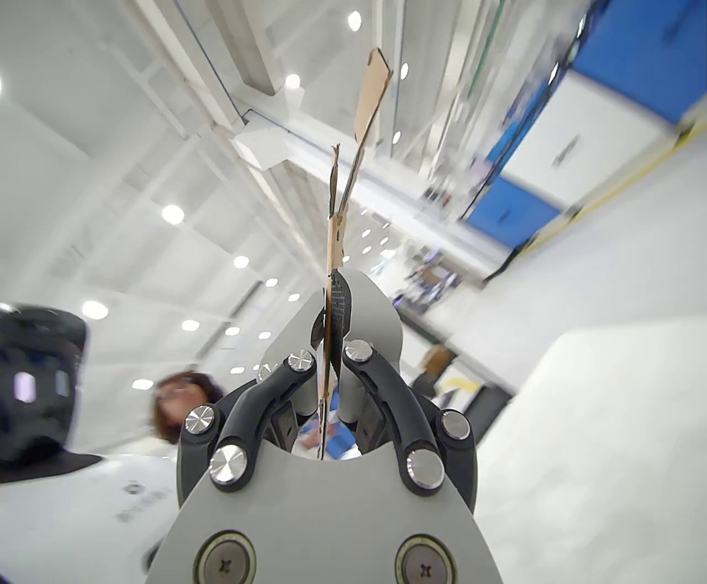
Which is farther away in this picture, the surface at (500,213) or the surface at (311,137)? The surface at (500,213).
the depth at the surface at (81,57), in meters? About 1.6 meters.
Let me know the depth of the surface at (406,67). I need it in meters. About 4.0 meters.
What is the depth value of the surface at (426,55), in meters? About 4.0 meters.
